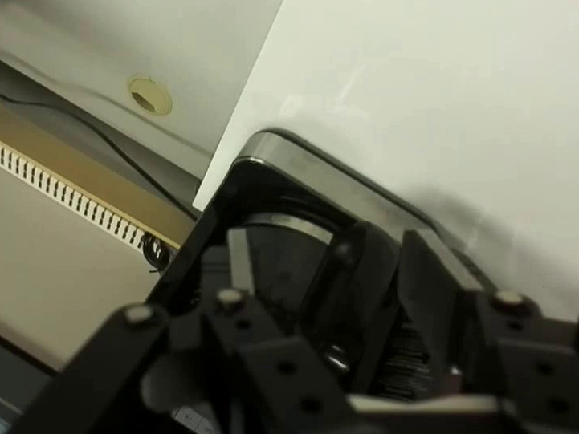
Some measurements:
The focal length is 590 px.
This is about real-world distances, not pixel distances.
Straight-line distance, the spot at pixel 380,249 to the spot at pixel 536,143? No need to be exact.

13 centimetres

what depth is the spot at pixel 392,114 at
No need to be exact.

46 centimetres

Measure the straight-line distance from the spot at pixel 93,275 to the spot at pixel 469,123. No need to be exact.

52 centimetres

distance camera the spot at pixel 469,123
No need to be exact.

44 centimetres

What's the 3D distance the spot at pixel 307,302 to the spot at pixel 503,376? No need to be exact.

37 centimetres

